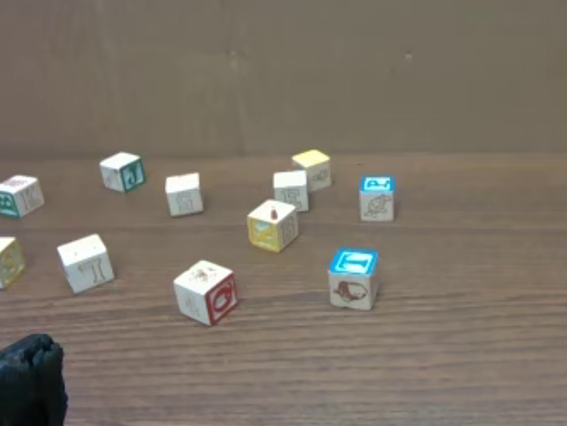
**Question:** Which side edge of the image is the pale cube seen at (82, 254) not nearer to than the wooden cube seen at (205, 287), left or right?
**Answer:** right

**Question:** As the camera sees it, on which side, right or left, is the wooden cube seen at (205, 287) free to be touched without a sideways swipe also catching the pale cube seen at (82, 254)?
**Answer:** right

